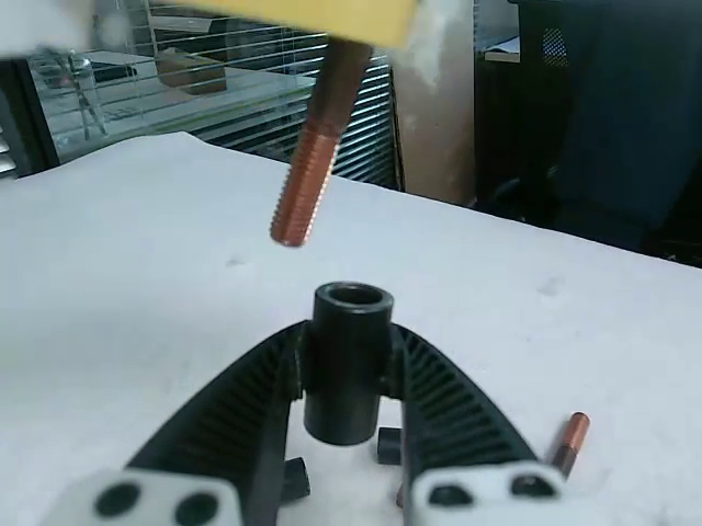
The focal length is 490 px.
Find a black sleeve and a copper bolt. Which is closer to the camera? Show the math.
Black sleeve: pixel (349, 378), depth: about 12.1 cm
Copper bolt: pixel (313, 144), depth: about 9.8 cm
Depths: 9.8 < 12.1
Answer: copper bolt
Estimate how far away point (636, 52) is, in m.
0.404
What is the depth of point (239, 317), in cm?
34.6
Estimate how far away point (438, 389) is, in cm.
10.6
